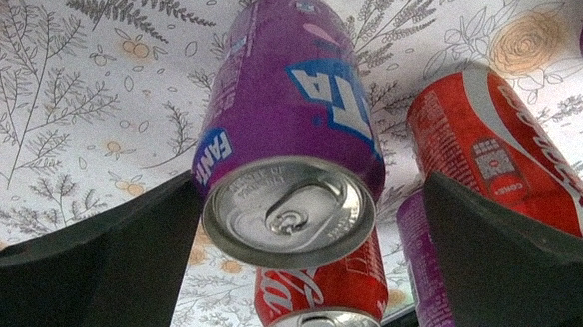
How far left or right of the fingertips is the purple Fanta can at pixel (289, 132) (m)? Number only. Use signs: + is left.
0.005

